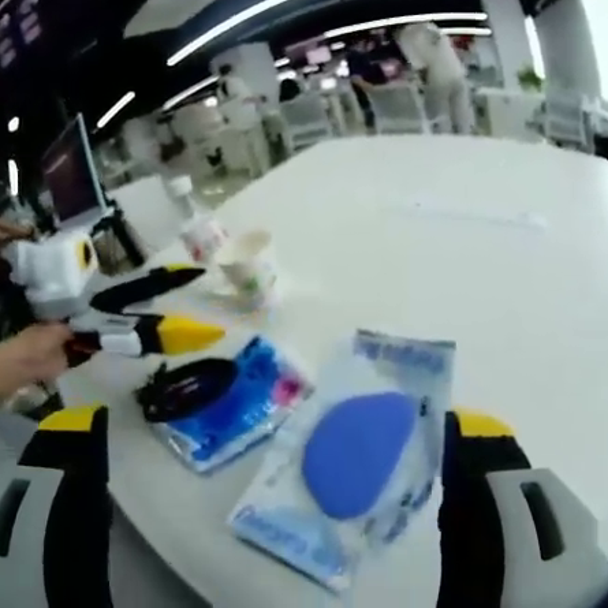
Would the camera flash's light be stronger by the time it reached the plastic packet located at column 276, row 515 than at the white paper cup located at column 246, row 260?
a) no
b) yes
b

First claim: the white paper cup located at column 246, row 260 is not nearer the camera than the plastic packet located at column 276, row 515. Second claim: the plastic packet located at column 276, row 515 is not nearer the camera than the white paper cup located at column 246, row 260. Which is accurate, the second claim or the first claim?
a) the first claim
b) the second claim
a

